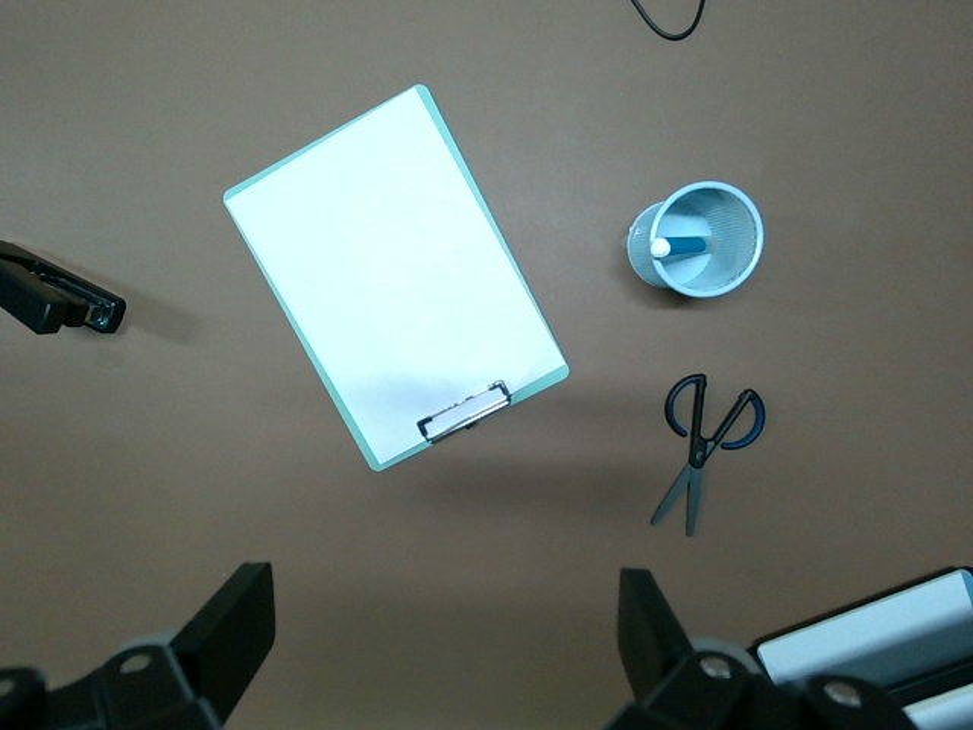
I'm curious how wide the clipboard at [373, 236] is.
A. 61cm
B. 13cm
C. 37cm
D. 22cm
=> D
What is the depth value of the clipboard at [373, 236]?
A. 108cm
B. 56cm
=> B
